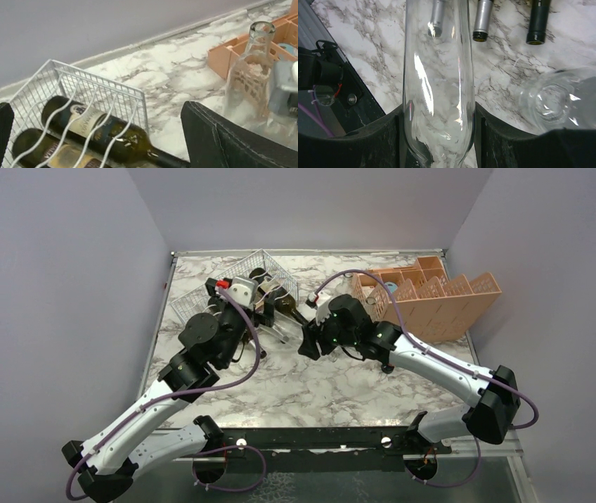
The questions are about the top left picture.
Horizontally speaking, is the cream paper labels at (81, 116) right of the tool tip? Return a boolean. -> false
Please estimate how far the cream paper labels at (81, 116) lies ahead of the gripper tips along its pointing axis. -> 0.203 m or so.
